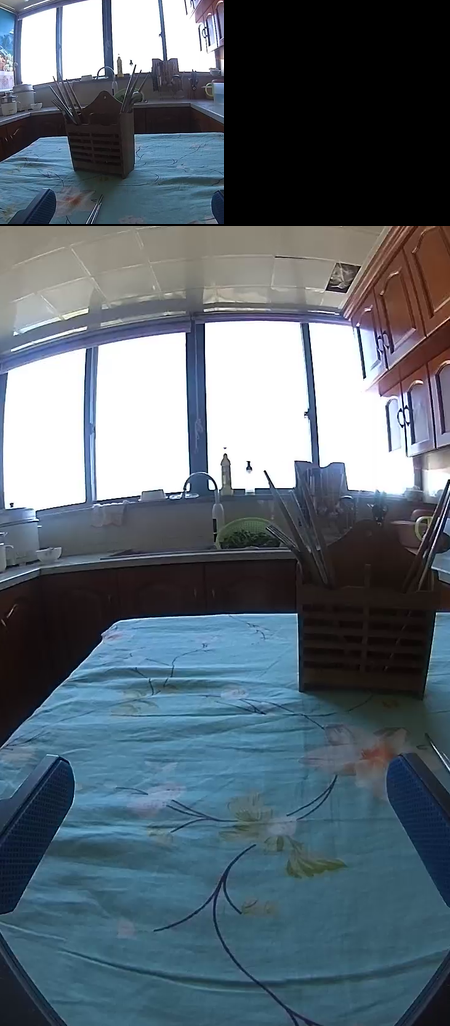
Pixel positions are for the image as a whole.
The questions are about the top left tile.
How distant is the spot at column 192, row 214 from the spot at column 158, row 96?
A) 1.62 meters
B) 1.07 meters
C) 3.69 meters
D) 2.44 meters
Answer:
A
How far apart are the spot at column 51, row 71 and the spot at column 191, row 30 in real space, point to point?
A) 0.89 meters
B) 1.79 meters
Answer:
B
Let me know the depth of the spot at column 24, row 54.
A) 18.28 meters
B) 4.65 meters
C) 9.22 meters
D) 2.35 meters
Answer:
D
The spot at column 51, row 71 — depth?
A) 4.57 meters
B) 2.31 meters
C) 17.91 meters
D) 9.04 meters
Answer:
B
